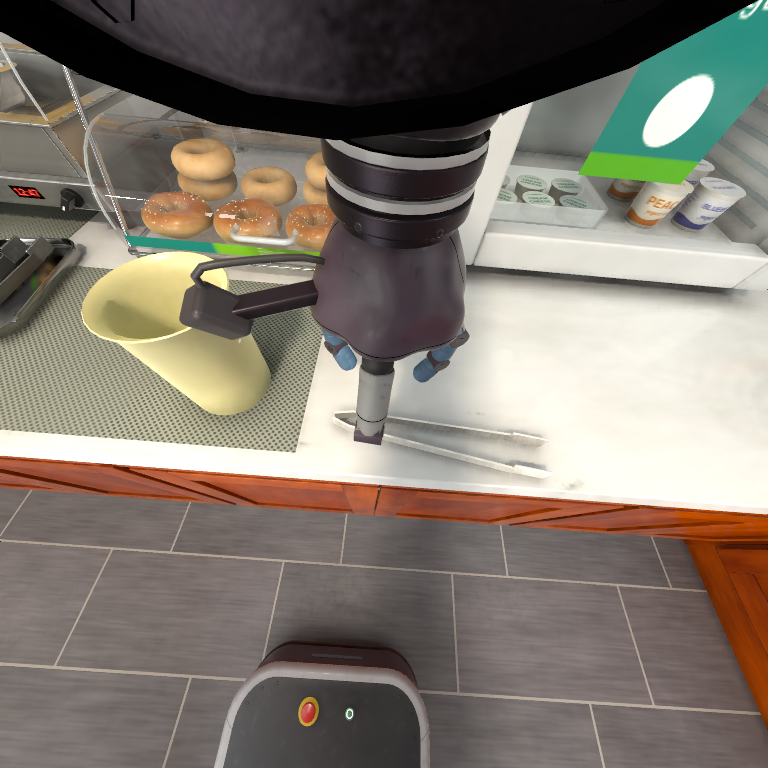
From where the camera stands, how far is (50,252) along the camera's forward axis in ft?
1.409

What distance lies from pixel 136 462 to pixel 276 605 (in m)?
0.937

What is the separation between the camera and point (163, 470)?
19.86 inches

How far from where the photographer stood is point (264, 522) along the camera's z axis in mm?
1061

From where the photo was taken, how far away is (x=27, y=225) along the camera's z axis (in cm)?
46.9

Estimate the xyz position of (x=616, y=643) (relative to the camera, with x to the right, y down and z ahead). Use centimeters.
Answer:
(80.1, 89.4, 93.3)

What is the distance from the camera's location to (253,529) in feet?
3.434

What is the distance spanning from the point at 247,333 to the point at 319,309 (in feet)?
0.119

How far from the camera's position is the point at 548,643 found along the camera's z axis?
0.923 m

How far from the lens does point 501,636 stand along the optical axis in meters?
0.926

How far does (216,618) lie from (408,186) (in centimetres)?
131.4

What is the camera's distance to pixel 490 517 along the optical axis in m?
0.876

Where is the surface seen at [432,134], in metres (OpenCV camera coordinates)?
(0.013, -0.065, 0.070)

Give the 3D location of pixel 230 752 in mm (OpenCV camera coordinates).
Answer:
(-344, 827, 608)

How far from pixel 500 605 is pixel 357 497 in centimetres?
79.5

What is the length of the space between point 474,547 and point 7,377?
4.145 feet

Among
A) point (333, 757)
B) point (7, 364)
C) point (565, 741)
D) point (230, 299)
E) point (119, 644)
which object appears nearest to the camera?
point (230, 299)

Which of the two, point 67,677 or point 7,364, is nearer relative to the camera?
point 7,364

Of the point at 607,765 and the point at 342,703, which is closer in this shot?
the point at 342,703

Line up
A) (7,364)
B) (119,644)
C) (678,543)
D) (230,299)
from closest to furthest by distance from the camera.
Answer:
(230,299) < (7,364) < (119,644) < (678,543)

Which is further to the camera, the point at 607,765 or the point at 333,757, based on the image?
the point at 607,765

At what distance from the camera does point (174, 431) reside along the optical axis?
30.0 centimetres

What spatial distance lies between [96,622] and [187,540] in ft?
1.019
